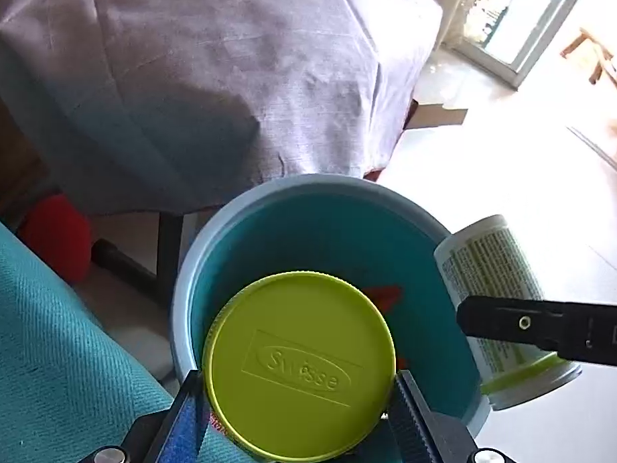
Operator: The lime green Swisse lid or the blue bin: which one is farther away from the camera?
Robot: blue bin
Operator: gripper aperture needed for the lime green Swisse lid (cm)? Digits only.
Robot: 5.3
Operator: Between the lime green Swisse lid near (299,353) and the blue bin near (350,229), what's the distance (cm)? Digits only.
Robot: 25.8
